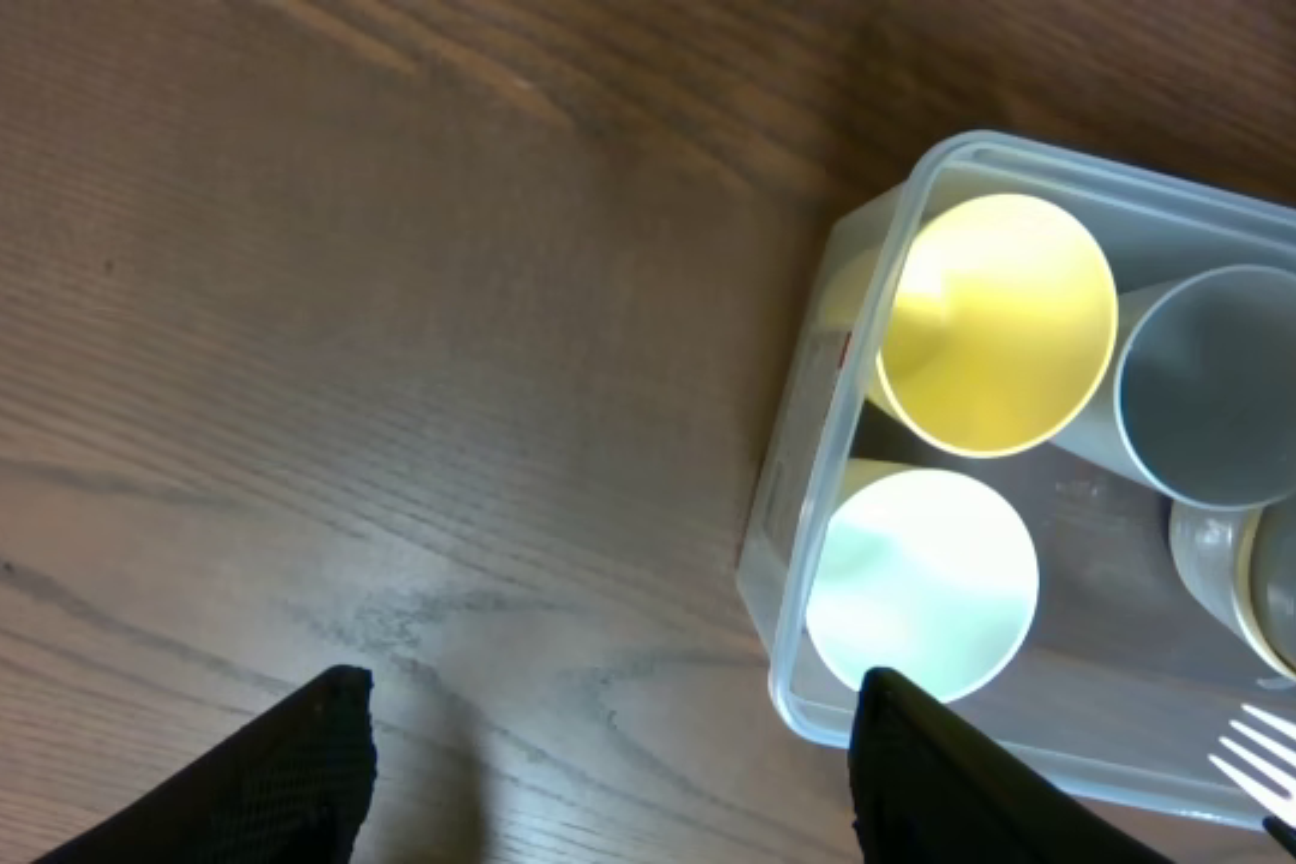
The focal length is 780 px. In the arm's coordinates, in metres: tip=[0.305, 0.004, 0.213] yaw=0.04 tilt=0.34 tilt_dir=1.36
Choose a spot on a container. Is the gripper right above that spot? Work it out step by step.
Container: at (1131, 675)
Where the gripper would land: (551, 446)
Error right in the picture ≈ 0.263 m
Error up in the picture ≈ -0.106 m
Picture right, in the arm's axes = (cos(yaw), sin(yaw)) = (cos(0.04), sin(0.04)) = (0.999, 0.040)
Picture up, in the arm's axes = (-sin(yaw), cos(yaw)) = (-0.040, 0.999)
Move = error right · picture right + error up · picture up = 0.263 · (0.999, 0.040) + (-0.106) · (-0.040, 0.999) = (0.267, -0.095) m
New position = tip + move = (0.305, 0.004) + (0.267, -0.095) = (0.572, -0.091) m
Length of the move = √(0.267² + (-0.095)²) = 0.283 m
Lined up (within 0.02 m)? 0.283 ≥ 0.02, so no
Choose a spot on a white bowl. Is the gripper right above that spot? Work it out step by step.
White bowl: at (922, 598)
Where the gripper would land: (551, 446)
Error right in the picture ≈ 0.116 m
Error up in the picture ≈ -0.037 m
Picture right, in the arm's axes = (cos(yaw), sin(yaw)) = (cos(0.04), sin(0.04)) = (0.999, 0.040)
Picture up, in the arm's axes = (-sin(yaw), cos(yaw)) = (-0.040, 0.999)
Move = error right · picture right + error up · picture up = 0.116 · (0.999, 0.040) + (-0.037) · (-0.040, 0.999) = (0.117, -0.032) m
New position = tip + move = (0.305, 0.004) + (0.117, -0.032) = (0.422, -0.028) m
Length of the move = √(0.117² + (-0.032)²) = 0.121 m
Lined up (within 0.02 m)? 0.121 ≥ 0.02, so no
